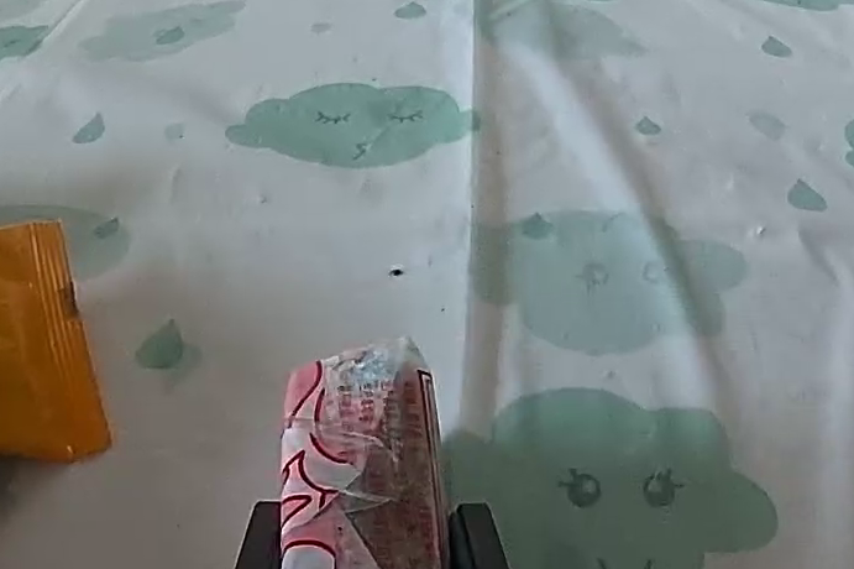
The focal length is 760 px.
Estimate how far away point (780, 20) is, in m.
0.242
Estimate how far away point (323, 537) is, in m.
0.099
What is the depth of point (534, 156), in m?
0.198
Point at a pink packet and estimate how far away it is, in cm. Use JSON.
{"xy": [360, 426], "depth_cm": 11.0}
